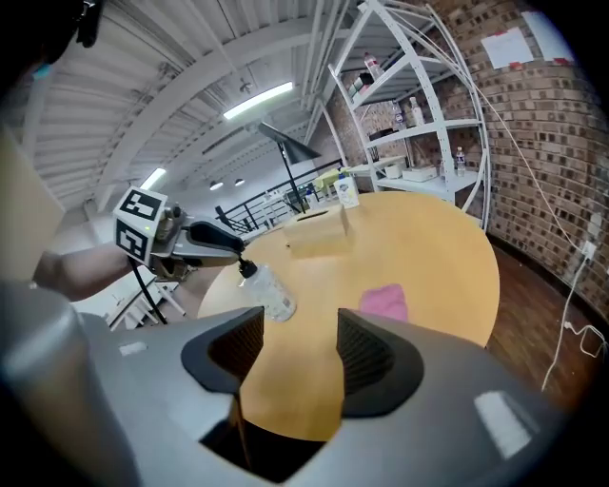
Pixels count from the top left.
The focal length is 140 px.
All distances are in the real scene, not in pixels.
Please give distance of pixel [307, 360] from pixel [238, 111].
Approx. 113.3 inches.
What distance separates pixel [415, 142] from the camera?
Approx. 45.3 inches.
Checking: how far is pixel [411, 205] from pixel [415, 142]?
Approx. 57.6 inches.
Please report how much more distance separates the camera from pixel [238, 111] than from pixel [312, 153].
Approx. 48.5 inches.
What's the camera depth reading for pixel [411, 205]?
Approx. 17.2 inches.
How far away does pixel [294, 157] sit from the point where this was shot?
Approx. 20.1 inches.
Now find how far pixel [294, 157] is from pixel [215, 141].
Approx. 154.4 inches.
